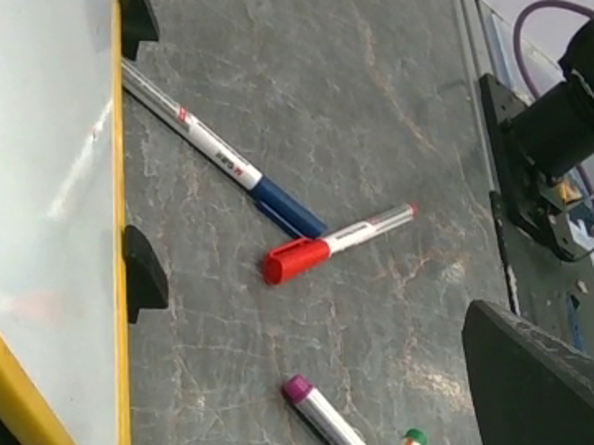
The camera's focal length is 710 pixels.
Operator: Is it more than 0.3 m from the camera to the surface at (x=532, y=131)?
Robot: Yep.
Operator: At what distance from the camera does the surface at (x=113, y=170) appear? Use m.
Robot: 0.225 m.
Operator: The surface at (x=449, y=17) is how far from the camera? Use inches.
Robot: 28.3 in.
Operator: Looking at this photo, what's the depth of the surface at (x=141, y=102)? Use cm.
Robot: 32.6 cm.
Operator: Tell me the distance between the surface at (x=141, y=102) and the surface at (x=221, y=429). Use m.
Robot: 0.156 m.
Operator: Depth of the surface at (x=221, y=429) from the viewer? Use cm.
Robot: 25.2 cm.
